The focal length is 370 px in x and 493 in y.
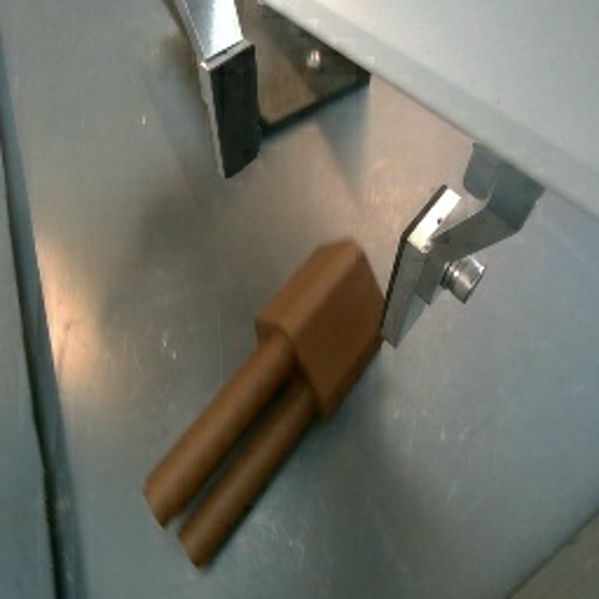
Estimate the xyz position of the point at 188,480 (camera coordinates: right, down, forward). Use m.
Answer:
(-0.033, 0.043, 0.114)

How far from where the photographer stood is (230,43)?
119 mm

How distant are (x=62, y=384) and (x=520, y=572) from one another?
19.2cm

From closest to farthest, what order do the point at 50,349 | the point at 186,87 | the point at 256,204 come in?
the point at 50,349 → the point at 256,204 → the point at 186,87

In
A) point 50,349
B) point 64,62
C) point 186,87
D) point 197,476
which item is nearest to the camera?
point 197,476

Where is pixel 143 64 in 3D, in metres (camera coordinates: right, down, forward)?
(-0.110, -0.130, 0.267)

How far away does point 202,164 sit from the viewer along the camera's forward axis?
0.719 feet

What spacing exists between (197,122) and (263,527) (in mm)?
188

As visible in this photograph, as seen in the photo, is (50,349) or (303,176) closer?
(50,349)

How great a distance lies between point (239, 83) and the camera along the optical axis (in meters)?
0.126

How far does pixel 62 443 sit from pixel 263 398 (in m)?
0.092

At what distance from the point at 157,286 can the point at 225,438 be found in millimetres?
87

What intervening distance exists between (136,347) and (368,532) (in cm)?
11.7

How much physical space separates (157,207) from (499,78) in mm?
182

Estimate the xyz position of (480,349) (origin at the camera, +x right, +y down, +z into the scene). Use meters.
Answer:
(0.084, 0.017, 0.162)

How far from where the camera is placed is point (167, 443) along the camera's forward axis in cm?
15.0

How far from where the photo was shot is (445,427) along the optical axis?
0.148 meters

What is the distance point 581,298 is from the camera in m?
0.170

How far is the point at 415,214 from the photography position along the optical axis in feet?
0.644

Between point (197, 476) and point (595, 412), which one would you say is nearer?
point (197, 476)

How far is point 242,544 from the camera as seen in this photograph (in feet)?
0.439

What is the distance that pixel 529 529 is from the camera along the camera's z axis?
13.2 centimetres

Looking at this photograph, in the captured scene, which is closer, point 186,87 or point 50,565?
point 50,565
